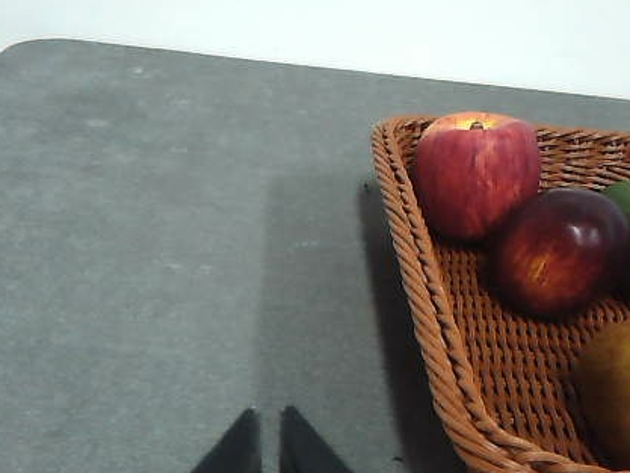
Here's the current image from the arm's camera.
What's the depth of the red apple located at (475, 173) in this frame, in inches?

approx. 14.6 in

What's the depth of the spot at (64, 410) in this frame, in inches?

approx. 10.8 in

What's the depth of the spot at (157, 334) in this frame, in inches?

approx. 12.7 in

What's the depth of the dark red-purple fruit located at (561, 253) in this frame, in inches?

approx. 12.8 in

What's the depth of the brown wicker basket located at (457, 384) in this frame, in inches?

approx. 8.9 in

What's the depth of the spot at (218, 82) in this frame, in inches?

approx. 25.7 in

